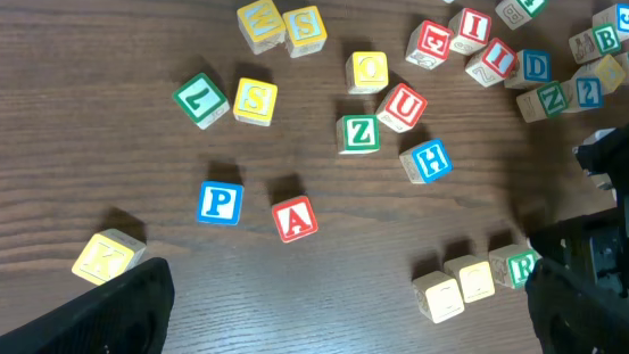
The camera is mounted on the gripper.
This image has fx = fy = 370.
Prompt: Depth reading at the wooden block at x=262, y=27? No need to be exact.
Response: Around 12in

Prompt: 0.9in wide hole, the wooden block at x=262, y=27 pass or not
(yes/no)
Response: No

